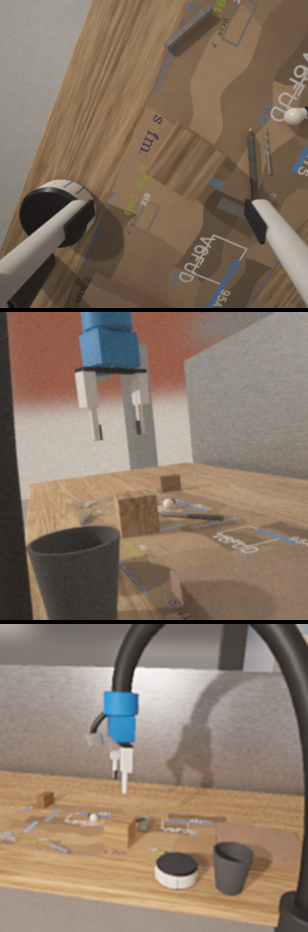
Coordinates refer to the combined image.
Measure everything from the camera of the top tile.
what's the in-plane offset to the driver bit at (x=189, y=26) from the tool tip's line 0.4 inches right / 5.4 inches up
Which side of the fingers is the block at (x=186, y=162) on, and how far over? 0.4 inches right
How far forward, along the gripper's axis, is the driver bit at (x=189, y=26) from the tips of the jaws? roughly 5.7 inches
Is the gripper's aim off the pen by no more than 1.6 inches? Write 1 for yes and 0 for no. 0
